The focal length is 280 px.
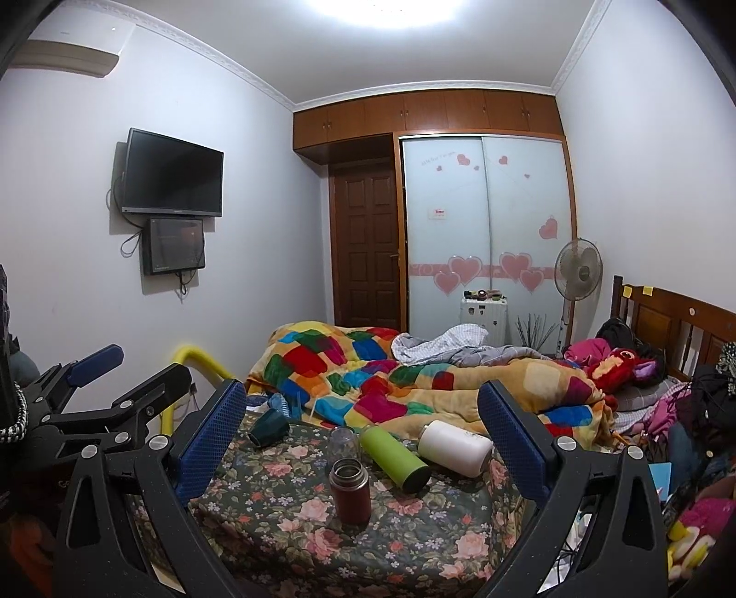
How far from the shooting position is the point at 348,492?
349 mm

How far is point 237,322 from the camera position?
1.916 metres

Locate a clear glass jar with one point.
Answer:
(343, 445)

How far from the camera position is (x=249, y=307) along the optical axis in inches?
80.78

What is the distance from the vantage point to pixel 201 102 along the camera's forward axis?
132.0cm

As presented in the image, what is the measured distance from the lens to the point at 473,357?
1013 mm

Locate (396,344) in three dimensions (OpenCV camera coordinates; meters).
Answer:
(0.180, 0.193, 1.362)

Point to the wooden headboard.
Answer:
(681, 322)

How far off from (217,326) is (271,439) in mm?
1350

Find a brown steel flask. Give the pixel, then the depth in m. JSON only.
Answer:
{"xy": [351, 490], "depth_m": 0.349}

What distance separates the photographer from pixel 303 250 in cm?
284.7

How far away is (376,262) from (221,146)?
200.8cm

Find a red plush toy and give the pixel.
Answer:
[621, 368]

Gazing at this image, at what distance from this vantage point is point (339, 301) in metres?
3.352

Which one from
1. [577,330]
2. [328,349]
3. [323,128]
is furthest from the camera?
[323,128]

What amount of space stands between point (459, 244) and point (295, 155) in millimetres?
1833

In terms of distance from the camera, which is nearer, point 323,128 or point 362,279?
point 323,128

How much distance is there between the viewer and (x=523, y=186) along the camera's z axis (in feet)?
6.414

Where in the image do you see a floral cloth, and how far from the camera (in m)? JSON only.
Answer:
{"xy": [258, 506], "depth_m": 0.408}

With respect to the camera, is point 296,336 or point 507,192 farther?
point 507,192

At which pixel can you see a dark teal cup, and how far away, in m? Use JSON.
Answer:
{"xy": [269, 428], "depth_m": 0.593}

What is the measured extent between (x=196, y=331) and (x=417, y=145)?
7.461 feet

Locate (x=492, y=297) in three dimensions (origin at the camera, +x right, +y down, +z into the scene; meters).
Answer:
(1.007, -0.052, 1.986)
